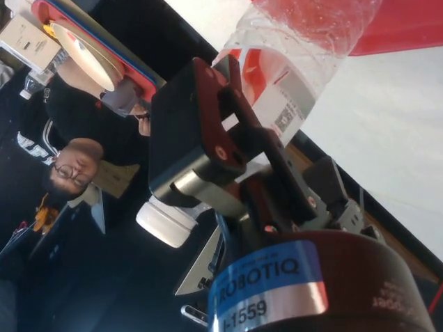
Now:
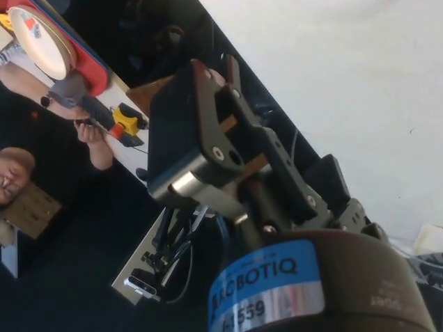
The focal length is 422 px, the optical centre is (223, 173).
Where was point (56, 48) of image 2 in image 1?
[100, 65]
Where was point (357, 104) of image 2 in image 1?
[433, 190]
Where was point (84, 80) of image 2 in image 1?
[136, 87]
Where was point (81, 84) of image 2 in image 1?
[133, 91]
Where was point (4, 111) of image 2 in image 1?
[68, 104]
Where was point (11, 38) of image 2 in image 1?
[59, 46]
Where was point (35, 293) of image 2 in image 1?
[120, 251]
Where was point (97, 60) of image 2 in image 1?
[143, 74]
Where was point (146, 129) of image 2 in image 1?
hidden
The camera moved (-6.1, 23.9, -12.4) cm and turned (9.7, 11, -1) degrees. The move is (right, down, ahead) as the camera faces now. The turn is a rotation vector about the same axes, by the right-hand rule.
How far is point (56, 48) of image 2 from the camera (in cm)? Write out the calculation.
Match in image 1: (100, 65)
Lens distortion: small
Corrected for the turn = (100, 65) rotated by (-9.7, -11, 1) degrees = (12, 131)
Parallax in y = 131 - 48 = 83 px
Pixels from centre = 131 - 173 = -42 px
Depth = (focal length * move down - pixels from centre * move ahead) / parallax = (422 * 23.9 - (-42) * (-12.4)) / 83 = (10085.8 - 520.8) / 83 = 9565 / 83 = 115.2 cm
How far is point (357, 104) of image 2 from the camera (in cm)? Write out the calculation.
Match in image 1: (433, 190)
Lens distortion: small
Corrected for the turn = (433, 190) rotated by (-9.7, -11, 1) degrees = (342, 262)
Parallax in y = 262 - 104 = 158 px
Pixels from centre = 262 - 173 = 89 px
Depth = (focal length * move down - pixels from centre * move ahead) / parallax = (422 * 23.9 - 89 * (-12.4)) / 158 = (10085.8 - (-1103.6)) / 158 = 11189.4 / 158 = 70.8 cm
